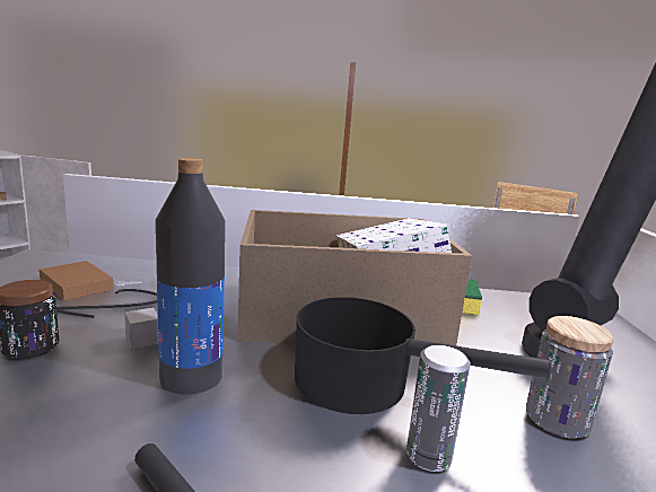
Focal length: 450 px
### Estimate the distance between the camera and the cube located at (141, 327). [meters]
0.700 metres

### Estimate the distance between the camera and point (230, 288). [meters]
0.969 metres

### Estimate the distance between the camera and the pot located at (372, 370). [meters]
0.580 metres

